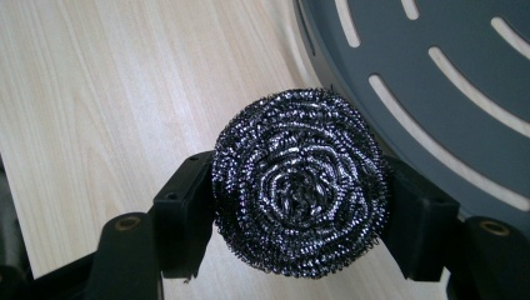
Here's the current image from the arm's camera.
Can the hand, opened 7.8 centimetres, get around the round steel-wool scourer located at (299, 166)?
Yep.

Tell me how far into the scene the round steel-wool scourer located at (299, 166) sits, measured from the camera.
7.0 centimetres.

